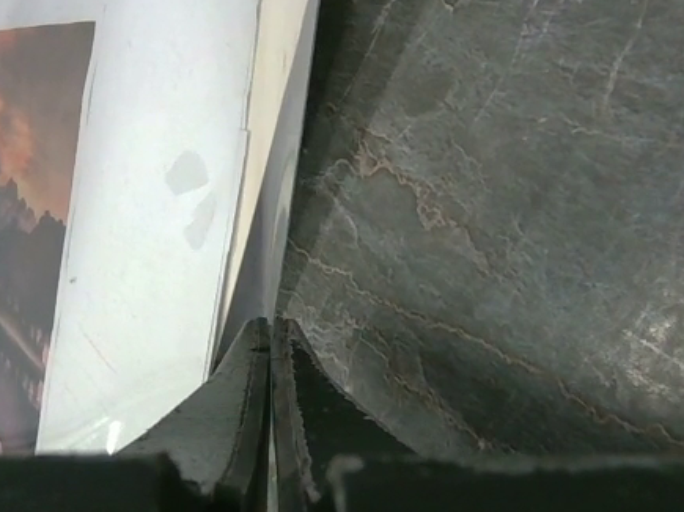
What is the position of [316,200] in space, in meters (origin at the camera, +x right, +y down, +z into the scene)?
(-0.007, -0.014, 0.176)

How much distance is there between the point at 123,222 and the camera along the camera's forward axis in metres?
0.211

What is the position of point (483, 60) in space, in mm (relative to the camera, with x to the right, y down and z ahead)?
(29, -41, 145)

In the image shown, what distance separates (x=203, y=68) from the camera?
181mm

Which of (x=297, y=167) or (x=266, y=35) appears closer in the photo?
(x=266, y=35)

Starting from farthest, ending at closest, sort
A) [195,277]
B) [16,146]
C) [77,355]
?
1. [16,146]
2. [77,355]
3. [195,277]

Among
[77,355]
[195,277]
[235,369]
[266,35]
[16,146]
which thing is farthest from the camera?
[16,146]

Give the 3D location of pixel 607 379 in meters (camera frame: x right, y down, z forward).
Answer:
(0.045, 0.021, 0.119)

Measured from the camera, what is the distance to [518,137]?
13.7 cm

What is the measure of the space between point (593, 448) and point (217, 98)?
12.0 centimetres

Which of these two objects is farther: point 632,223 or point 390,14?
point 390,14

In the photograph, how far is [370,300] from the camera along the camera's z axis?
15.9 cm

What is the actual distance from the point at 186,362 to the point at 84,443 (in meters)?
0.069

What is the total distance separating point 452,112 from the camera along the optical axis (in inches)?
5.86

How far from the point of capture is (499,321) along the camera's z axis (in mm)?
135

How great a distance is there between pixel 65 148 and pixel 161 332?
100mm

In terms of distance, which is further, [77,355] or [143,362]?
[77,355]

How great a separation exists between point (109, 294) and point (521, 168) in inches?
5.49

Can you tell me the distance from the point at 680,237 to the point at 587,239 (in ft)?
0.050

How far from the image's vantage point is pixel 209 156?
0.178 meters

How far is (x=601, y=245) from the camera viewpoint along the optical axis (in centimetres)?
12.3

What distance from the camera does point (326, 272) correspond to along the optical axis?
0.170 m

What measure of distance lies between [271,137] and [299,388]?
77 millimetres
